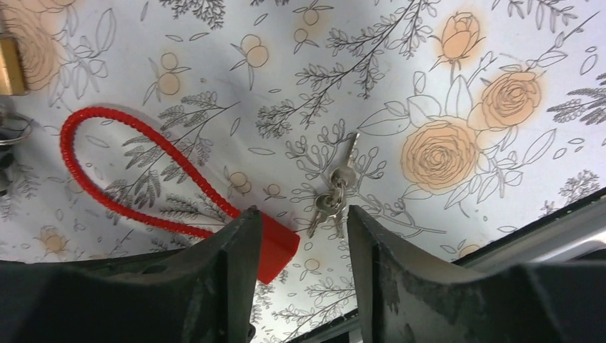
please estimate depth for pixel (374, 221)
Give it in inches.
4.7

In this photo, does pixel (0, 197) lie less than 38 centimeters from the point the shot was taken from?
Yes.

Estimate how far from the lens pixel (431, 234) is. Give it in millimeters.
177

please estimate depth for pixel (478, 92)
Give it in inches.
5.8

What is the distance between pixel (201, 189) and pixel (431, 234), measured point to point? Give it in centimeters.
13.5

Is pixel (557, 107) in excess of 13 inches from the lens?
No.

